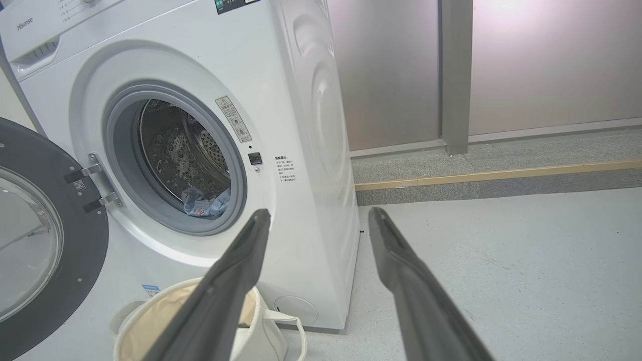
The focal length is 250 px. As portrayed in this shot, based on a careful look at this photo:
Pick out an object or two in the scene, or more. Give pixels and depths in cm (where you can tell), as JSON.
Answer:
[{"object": "light blue clothes", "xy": [205, 204], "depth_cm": 63.6}, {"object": "cream basket", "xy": [166, 320]}, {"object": "yellow strip", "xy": [501, 173], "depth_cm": 96.1}, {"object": "white washing machine", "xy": [301, 151], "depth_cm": 41.3}]

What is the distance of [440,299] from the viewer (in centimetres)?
6.6

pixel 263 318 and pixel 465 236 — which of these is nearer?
pixel 263 318

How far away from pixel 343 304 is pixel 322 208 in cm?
27.7

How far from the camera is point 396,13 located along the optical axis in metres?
1.040

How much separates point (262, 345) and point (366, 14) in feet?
4.065

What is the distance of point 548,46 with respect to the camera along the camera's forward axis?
0.954 meters

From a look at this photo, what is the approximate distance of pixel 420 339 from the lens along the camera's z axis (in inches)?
2.45

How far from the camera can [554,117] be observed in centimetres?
107.6

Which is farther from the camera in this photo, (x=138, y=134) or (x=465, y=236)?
(x=465, y=236)

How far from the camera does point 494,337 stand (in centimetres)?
53.4

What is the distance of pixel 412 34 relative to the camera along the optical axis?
3.491 feet

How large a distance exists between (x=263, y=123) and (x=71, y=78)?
1.302 feet

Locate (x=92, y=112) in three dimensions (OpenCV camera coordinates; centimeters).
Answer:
(-46.5, -13.8, 48.9)

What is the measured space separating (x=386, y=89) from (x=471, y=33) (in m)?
0.392

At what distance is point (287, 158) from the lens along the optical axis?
41.9 centimetres

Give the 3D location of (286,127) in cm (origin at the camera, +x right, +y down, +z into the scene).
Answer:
(-5.3, -8.4, 39.8)
